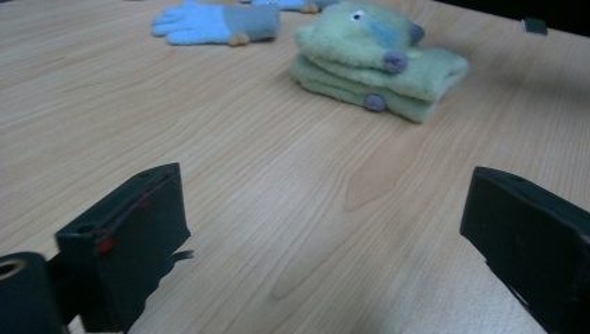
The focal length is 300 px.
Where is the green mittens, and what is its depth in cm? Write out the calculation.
Pixel: (376, 59)
Edge pixels: (295, 32), (454, 83)
Apparent size = √((454 − 295)² + (83 − 32)²) = 167 px
True size ≈ 11.5 cm
Distance from the camera = focal length × true size ÷ apparent size = 300 × 11.5 ÷ 167 = 20.7 cm
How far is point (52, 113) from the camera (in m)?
0.210
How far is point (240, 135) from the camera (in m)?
0.198
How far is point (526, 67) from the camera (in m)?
0.281
